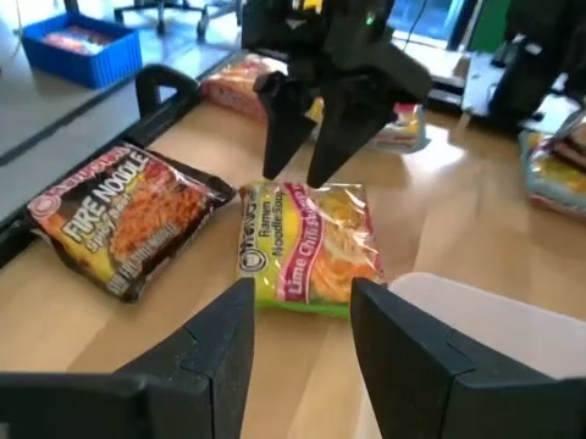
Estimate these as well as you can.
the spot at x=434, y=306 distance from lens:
0.312 meters
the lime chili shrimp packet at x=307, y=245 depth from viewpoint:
0.291 meters
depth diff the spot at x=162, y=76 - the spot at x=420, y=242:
0.103 meters
